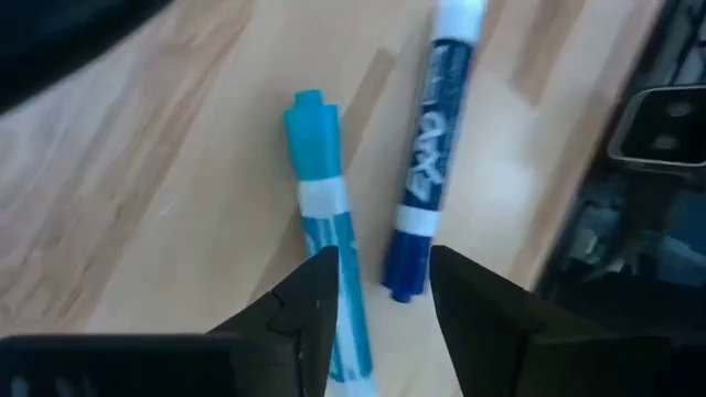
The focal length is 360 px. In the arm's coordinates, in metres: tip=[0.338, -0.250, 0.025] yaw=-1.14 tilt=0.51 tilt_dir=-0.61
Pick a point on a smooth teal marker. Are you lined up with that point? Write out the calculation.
Smooth teal marker: pixel (349, 289)
Going straight down, the gripper lands at: (358, 250)
Gap right in the image ≈ -0.005 m
Gap up in the image ≈ -0.013 m
Image right, in the arm's axes = (cos(yaw), sin(yaw)) = (cos(-1.14), sin(-1.14)) = (0.418, -0.909)
Image up, in the arm's axes = (-sin(yaw), cos(yaw)) = (0.909, 0.418)
Move = gap right * image right + gap up * image up = -0.005 * (0.418, -0.909) + (-0.013) * (0.909, 0.418) = (-0.014, -0.001) m
New position = tip + move = (0.338, -0.250) + (-0.014, -0.001) = (0.324, -0.251) m
Distance to move = sqrt((-0.014)^2 + (-0.001)^2) = 0.014 m
Lined up (within 0.02 m)? 0.014 < 0.02, so yes
